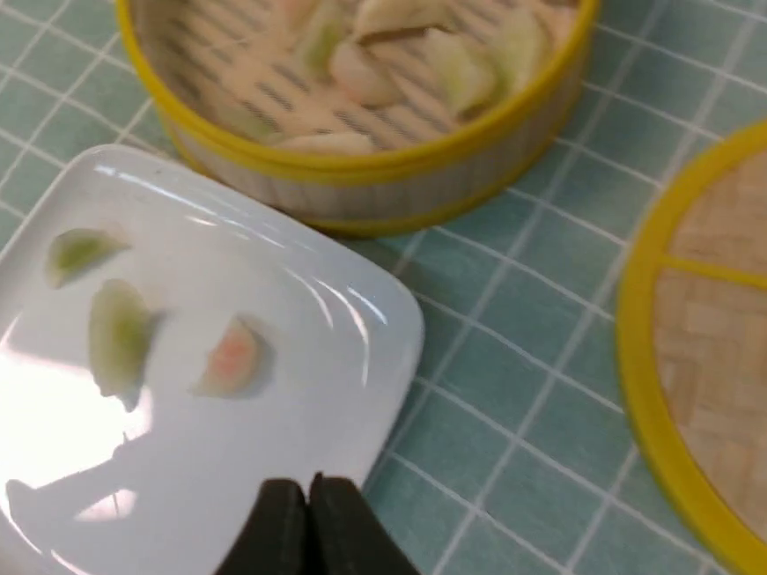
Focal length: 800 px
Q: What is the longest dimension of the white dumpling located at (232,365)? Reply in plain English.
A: Somewhere around 4 cm.
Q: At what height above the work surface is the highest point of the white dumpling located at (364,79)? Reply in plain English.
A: It reaches 3 cm.
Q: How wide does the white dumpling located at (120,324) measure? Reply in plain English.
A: I'd say 3 cm.
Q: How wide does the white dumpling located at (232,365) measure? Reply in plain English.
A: I'd estimate 3 cm.
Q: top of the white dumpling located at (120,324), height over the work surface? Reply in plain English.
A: It reaches 2 cm.
